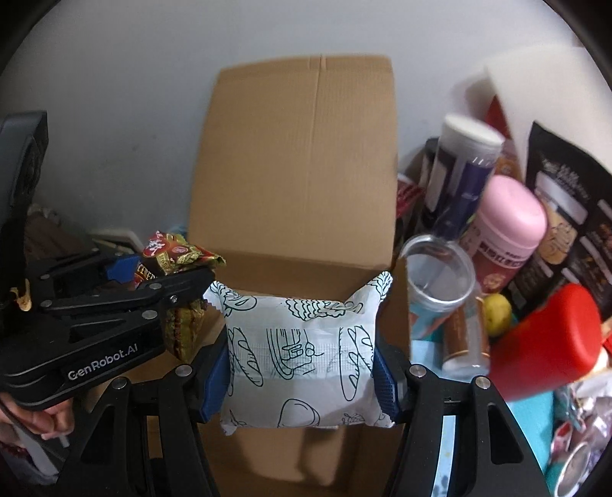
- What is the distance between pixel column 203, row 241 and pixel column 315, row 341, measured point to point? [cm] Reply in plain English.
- approx 20.8 centimeters
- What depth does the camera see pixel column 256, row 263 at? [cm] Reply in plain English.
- 25.4 centimeters.
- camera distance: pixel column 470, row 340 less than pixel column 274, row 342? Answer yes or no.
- No
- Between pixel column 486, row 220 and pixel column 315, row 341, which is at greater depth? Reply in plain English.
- Farther: pixel column 486, row 220
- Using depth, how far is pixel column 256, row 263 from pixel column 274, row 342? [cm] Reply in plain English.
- Around 17.6 centimeters.
